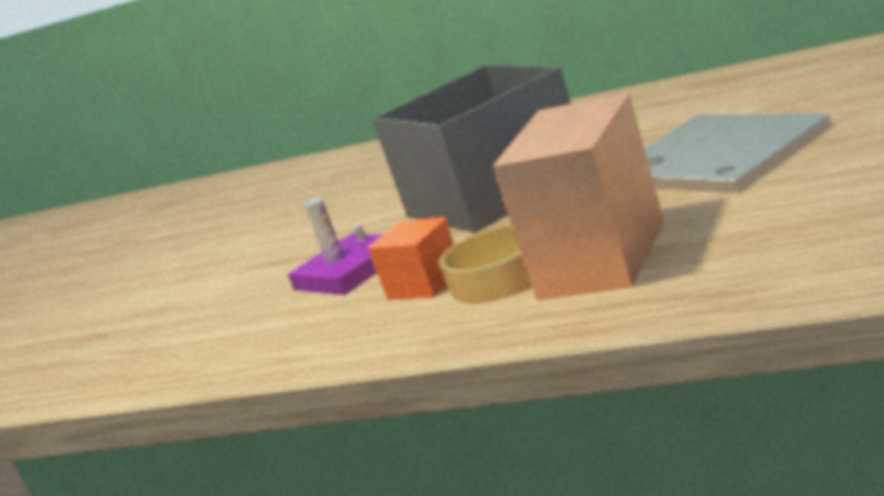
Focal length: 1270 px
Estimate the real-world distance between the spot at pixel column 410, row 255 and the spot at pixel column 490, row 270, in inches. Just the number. 2.6
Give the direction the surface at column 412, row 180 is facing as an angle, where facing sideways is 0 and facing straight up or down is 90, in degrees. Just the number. 0
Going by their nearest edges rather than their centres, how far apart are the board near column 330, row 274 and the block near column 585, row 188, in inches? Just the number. 5.6
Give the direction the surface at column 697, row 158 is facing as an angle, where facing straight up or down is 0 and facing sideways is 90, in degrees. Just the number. 0
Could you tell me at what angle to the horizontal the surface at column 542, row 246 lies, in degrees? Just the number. 90
